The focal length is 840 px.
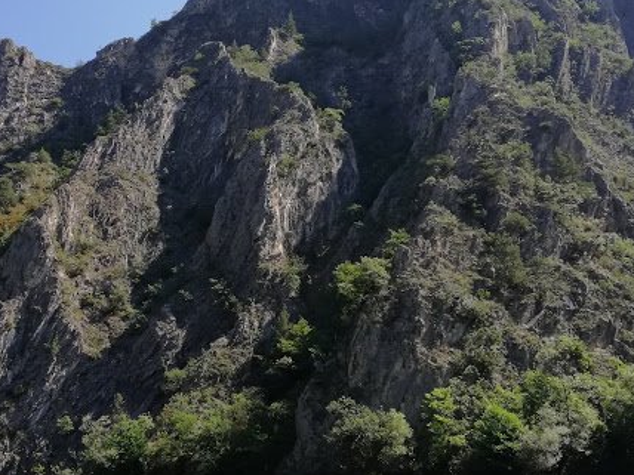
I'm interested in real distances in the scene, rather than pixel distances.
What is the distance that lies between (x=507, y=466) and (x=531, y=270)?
2295cm

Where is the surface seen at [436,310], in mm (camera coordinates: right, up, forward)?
(10058, -6141, 73464)

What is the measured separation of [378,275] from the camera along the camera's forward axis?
7719 centimetres

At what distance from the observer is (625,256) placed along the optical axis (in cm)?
8246

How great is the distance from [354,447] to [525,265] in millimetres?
25302

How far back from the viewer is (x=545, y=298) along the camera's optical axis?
249 feet

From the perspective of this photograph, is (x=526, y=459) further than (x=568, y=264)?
No

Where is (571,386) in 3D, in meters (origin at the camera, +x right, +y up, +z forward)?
(18.85, -11.12, 65.76)

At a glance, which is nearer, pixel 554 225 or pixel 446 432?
pixel 446 432

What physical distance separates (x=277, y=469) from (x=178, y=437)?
9.72m

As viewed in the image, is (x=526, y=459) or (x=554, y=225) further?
(x=554, y=225)

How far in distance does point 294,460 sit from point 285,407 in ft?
19.7

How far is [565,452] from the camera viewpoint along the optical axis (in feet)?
201

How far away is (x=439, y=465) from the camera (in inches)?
2504

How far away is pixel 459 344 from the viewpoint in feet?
237

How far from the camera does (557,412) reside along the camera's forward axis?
204ft

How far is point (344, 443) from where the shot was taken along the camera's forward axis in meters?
66.7

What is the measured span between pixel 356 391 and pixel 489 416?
13.5 m

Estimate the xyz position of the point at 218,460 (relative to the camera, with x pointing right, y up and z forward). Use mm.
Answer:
(-8583, -19280, 73195)

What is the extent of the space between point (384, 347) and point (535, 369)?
12171 millimetres

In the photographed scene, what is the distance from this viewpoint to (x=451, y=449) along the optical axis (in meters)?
62.4
